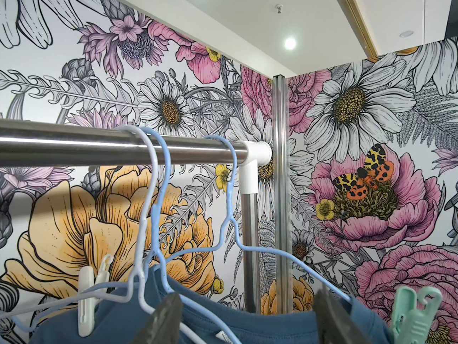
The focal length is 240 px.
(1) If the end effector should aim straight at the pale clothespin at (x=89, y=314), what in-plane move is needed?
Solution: left by 16.8cm / down by 14.9cm
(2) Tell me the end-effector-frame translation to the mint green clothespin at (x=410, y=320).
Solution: right by 11.3cm / down by 7.7cm / forward by 4.4cm
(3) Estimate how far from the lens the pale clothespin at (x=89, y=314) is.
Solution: roughly 24.8cm
